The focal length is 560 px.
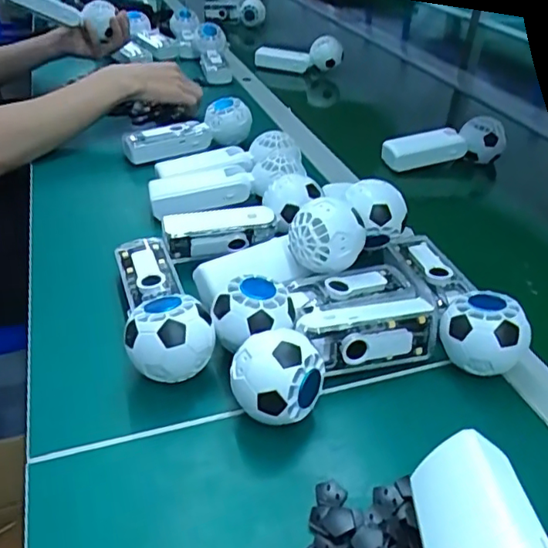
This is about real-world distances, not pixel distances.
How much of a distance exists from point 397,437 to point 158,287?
22.1 centimetres

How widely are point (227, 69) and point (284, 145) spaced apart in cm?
43.6

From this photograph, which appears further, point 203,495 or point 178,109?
point 178,109

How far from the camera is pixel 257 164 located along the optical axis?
0.63m

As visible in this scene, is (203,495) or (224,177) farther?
(224,177)

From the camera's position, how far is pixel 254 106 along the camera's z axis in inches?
30.94

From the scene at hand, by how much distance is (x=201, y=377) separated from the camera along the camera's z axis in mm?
421

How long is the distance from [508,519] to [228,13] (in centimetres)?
153.0

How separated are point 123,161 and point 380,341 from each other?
45.2 centimetres

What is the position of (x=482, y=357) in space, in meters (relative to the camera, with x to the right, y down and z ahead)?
(0.150, 0.061, 0.407)

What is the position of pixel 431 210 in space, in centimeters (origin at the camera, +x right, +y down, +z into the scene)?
(22.8, -9.3, 81.8)

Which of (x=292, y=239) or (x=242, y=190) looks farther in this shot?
(x=242, y=190)

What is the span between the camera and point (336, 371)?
0.43 meters

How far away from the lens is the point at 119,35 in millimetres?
947

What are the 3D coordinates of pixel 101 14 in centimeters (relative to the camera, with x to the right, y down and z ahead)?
(-28.0, -42.2, 91.5)

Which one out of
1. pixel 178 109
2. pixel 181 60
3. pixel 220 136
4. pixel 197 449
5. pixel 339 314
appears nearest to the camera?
pixel 197 449

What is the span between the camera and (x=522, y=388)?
0.42 m

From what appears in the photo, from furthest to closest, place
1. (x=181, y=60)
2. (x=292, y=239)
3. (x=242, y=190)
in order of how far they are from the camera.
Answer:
(x=181, y=60)
(x=242, y=190)
(x=292, y=239)

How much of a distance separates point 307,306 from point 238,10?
1.32 m

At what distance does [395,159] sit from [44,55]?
636 mm

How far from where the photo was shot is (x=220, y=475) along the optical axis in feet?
1.17

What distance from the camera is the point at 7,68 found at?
0.96 meters

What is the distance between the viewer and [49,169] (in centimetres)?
70.4
